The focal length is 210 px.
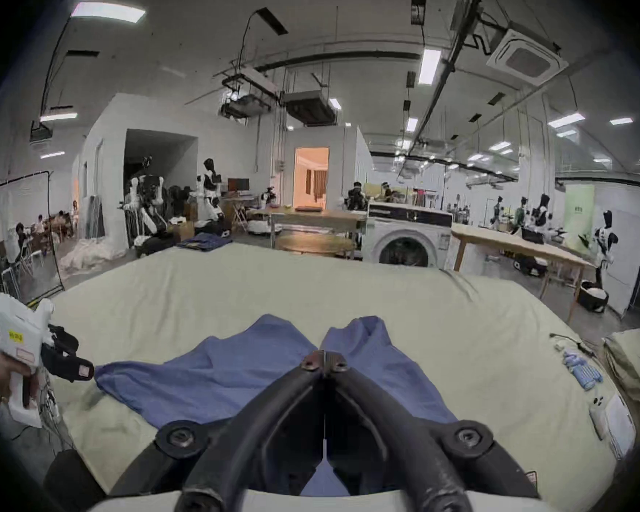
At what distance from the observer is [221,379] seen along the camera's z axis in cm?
30.1

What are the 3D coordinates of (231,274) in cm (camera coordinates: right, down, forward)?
(-34.5, 7.0, 75.9)

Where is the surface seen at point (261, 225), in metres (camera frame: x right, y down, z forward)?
(-1.120, -0.587, 3.862)

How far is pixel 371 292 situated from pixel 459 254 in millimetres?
897

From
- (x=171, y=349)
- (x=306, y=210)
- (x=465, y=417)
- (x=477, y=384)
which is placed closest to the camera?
(x=465, y=417)

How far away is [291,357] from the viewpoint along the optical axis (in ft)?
1.239

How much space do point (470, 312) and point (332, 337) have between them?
471 mm

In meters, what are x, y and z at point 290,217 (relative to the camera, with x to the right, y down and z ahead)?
(-0.250, -0.322, 1.707)

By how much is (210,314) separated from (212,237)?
2.945ft

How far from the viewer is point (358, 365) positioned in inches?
13.94

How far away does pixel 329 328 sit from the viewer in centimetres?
48.2

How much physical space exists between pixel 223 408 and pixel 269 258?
0.784m

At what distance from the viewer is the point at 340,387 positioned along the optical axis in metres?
0.078

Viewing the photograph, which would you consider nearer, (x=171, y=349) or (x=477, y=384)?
(x=477, y=384)

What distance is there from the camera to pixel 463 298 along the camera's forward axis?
640 millimetres

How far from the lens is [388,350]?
0.389 meters

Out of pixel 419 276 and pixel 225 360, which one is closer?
pixel 225 360

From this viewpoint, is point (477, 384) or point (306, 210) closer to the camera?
point (477, 384)

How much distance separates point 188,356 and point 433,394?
477mm

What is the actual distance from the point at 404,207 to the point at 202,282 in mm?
1211

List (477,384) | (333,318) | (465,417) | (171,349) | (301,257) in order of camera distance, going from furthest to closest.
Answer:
(301,257) → (333,318) → (171,349) → (477,384) → (465,417)

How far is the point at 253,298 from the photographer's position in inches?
23.61

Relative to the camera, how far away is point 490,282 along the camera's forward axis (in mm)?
779
